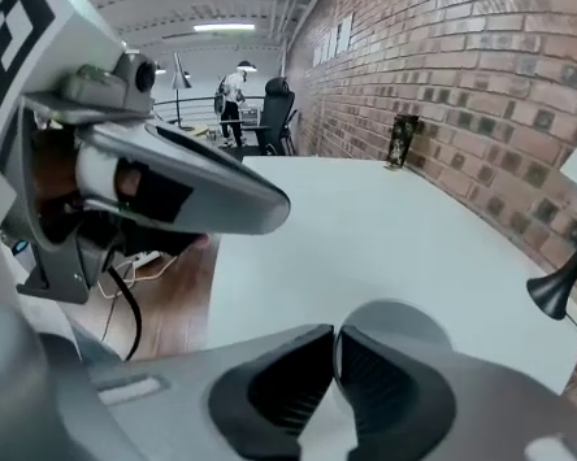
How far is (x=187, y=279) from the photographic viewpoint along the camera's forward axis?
3.881ft

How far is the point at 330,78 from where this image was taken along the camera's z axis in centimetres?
143.5

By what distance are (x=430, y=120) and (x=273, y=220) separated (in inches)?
28.35

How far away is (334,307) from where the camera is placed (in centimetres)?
21.9

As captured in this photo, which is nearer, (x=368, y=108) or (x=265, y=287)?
(x=265, y=287)

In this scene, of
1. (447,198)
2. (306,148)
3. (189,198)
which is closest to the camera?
(189,198)

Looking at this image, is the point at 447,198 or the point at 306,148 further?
the point at 306,148

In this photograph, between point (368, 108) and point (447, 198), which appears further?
point (368, 108)

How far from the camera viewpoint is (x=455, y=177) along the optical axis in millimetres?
434

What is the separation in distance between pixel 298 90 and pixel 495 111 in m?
3.490

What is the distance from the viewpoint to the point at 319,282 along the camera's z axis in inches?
9.84

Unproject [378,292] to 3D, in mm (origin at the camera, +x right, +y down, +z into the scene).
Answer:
(114, 83, 227)

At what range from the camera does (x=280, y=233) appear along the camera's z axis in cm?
33.7

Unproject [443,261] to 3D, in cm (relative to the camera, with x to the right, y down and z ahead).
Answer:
(25.6, 5.5, 25.8)

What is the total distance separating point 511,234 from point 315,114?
2.187m

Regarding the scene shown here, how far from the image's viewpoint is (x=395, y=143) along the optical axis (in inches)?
23.43

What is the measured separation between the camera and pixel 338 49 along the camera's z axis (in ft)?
3.963

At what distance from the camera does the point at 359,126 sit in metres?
1.026

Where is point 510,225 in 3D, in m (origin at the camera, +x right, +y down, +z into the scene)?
(0.514, -0.012, 0.275)

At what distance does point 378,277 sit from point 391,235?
111 millimetres

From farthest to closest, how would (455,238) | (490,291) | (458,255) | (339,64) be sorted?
(339,64), (455,238), (458,255), (490,291)

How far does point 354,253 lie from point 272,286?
13.3cm

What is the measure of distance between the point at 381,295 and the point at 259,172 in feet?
1.543
